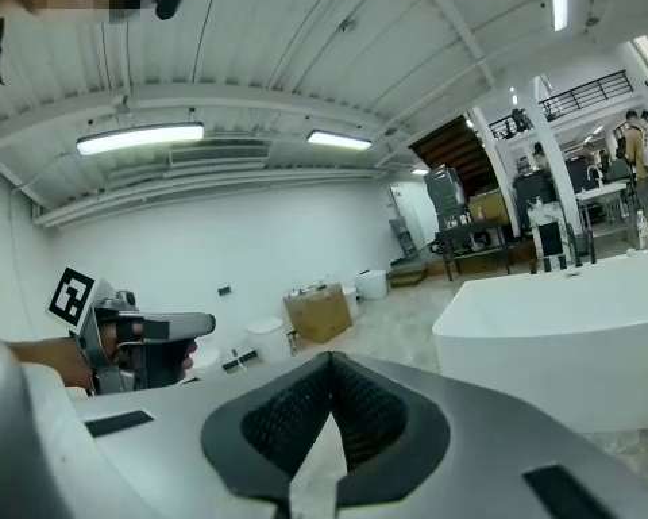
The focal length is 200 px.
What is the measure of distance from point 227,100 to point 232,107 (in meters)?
0.34

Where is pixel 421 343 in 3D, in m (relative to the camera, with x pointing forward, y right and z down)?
(1.749, 0.923, 0.811)

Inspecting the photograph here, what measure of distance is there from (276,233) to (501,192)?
3.87 m

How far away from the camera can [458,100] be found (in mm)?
2444

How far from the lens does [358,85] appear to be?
78.60 inches

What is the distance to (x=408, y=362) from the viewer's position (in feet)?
5.12

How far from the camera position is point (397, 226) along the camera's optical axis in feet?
15.99

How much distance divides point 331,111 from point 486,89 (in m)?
2.49

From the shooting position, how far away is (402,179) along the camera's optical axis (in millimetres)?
5721

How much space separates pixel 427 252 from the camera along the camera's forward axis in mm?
4853

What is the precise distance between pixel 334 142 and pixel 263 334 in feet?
8.68

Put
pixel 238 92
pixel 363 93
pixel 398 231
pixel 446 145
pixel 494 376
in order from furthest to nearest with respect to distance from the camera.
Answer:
pixel 398 231
pixel 446 145
pixel 363 93
pixel 238 92
pixel 494 376

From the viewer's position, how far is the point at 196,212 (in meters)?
2.70

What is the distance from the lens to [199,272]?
2624mm

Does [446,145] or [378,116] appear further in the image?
[446,145]

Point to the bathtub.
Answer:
[593, 333]

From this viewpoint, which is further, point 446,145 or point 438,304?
point 446,145

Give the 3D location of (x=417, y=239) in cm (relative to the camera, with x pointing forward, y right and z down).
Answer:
(560.1, 273.5, -56.9)
